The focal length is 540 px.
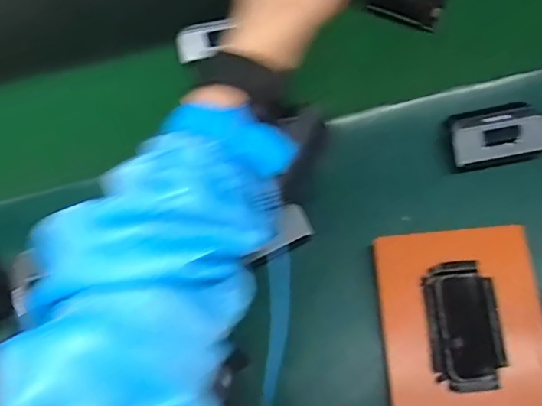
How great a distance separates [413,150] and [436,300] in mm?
146

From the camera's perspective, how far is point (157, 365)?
243mm

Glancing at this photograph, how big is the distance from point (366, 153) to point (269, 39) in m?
0.20

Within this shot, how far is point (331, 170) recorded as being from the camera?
1.581ft

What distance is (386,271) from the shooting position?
39.6cm

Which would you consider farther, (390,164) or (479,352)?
(390,164)

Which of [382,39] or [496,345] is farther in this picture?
[382,39]

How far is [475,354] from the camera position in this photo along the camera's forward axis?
37.1 centimetres

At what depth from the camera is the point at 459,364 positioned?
370mm

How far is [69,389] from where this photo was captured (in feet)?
0.75

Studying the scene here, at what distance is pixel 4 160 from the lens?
29.64 inches

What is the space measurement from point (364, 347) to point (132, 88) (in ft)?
1.87

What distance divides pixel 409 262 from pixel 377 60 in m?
0.32

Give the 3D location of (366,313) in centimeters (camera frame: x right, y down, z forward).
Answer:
(6.9, 8.0, 38.8)

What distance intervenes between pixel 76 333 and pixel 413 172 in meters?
0.33

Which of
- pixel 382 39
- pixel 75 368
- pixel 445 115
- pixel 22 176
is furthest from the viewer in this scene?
pixel 22 176

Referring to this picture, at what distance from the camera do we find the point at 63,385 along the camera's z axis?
22.8cm

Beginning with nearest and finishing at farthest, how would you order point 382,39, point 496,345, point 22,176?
point 496,345
point 382,39
point 22,176

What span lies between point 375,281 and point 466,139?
5.27 inches

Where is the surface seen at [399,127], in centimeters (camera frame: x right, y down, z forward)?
(11.4, -6.7, 46.9)

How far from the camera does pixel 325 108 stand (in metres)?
0.71

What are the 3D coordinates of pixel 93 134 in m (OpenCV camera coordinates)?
(-0.245, -0.095, 0.788)

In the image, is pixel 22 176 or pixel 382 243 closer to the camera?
pixel 382 243
